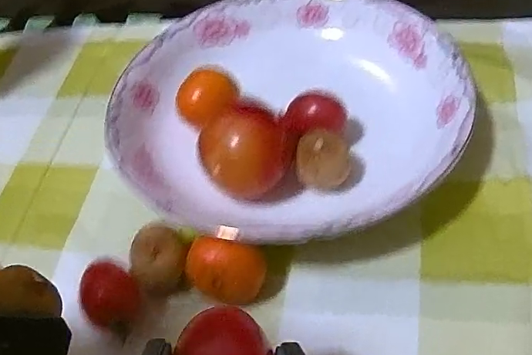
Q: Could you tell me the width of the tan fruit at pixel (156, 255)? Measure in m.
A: 0.024
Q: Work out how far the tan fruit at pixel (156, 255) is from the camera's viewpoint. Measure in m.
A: 0.244
